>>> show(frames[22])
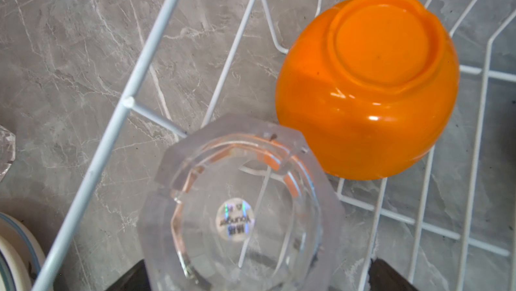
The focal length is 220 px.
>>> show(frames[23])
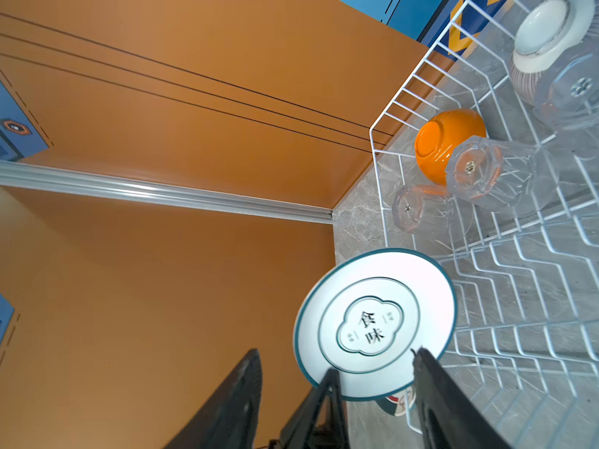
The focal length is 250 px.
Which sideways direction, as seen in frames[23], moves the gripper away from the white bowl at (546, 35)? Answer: left
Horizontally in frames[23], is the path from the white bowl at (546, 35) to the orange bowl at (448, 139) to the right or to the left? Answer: left
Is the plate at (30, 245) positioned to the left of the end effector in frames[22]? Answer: yes
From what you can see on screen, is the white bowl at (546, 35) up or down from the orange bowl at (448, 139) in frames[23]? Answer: up
